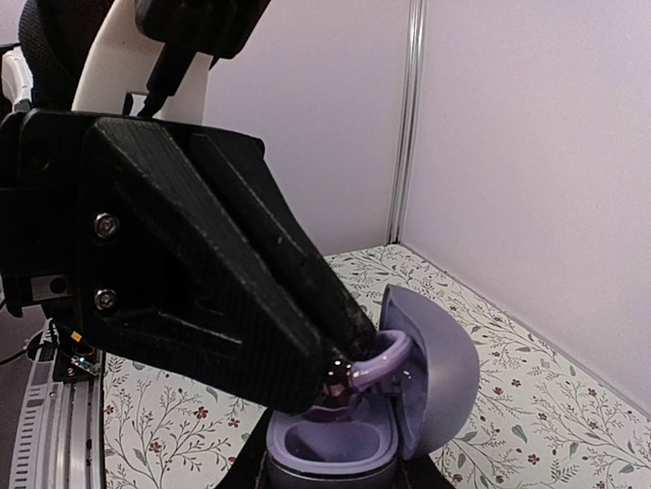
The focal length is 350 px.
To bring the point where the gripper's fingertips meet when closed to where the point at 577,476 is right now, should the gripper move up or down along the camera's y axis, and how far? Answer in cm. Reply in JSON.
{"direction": "down", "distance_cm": 23.8}

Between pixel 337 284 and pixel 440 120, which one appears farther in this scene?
pixel 440 120

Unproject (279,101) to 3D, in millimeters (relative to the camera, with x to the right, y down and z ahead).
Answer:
(-100, -299, 690)

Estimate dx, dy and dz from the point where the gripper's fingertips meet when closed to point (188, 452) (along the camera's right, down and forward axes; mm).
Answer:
(-160, 189, 234)

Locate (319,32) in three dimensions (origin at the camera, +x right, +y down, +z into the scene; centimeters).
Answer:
(-1.4, -45.9, 66.1)

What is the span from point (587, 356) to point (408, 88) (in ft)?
2.374

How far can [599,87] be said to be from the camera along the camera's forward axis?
1.332 ft

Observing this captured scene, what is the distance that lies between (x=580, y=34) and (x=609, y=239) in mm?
354

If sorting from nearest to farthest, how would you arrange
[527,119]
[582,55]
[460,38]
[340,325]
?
[340,325], [582,55], [527,119], [460,38]

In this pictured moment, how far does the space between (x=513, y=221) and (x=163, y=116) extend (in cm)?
66.3

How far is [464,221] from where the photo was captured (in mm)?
734

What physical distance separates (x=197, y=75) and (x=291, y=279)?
3.48 inches

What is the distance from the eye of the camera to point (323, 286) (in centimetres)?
6.9

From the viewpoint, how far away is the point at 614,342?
1.402ft

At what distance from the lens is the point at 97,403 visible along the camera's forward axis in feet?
1.183

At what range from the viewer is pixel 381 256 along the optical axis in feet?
2.736

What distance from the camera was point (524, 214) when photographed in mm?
590

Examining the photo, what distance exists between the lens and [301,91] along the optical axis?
0.702m

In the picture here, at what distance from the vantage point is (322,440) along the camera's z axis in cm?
6.6

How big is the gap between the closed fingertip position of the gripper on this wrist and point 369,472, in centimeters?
3.8

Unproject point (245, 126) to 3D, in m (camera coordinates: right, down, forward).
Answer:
(-0.168, -0.241, 0.681)

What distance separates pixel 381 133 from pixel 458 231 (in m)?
0.308

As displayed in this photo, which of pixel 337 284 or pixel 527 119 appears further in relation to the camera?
pixel 527 119

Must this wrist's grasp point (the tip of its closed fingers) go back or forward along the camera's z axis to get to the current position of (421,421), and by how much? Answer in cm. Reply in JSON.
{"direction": "back", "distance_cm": 3.3}

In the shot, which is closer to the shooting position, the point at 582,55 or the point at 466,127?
the point at 582,55

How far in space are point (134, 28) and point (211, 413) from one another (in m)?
0.424

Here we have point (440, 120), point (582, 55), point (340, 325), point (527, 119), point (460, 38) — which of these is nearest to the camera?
point (340, 325)
